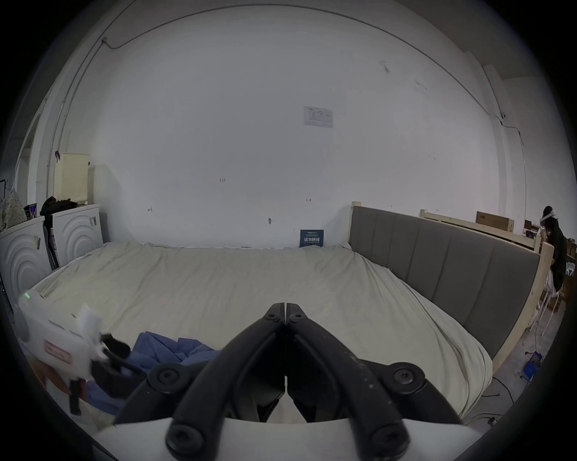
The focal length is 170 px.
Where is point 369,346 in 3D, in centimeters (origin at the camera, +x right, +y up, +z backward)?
(20.8, -29.8, -34.2)

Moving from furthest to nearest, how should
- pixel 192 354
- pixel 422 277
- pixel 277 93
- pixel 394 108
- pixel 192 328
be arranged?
pixel 394 108 → pixel 277 93 → pixel 422 277 → pixel 192 328 → pixel 192 354

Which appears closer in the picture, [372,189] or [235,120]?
[235,120]

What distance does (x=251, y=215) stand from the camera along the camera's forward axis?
46.13 inches

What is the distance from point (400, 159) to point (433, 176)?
505 millimetres

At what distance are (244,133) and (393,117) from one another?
1.296 m

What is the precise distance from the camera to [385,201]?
50.06 inches

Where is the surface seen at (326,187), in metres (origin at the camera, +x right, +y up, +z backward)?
(0.274, 0.316, -1.196)

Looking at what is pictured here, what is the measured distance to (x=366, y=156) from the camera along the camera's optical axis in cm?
117.7

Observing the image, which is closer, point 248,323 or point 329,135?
point 248,323

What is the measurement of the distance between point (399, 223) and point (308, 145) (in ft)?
2.670

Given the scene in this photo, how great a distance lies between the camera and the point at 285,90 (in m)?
0.995

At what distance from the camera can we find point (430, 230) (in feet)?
1.587

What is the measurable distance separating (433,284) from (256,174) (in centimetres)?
115.0

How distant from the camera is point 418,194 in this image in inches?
51.01

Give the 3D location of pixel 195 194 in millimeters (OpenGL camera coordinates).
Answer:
(-665, 263, -1089)

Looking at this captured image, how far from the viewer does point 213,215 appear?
3.726ft

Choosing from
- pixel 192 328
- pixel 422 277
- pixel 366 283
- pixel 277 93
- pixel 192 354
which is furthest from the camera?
pixel 277 93

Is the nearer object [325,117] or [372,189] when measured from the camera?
[325,117]

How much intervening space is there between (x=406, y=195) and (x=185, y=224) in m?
1.862

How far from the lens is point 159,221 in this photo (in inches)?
42.66

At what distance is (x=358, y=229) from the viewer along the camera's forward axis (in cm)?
105.7

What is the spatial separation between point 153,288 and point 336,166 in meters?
1.311
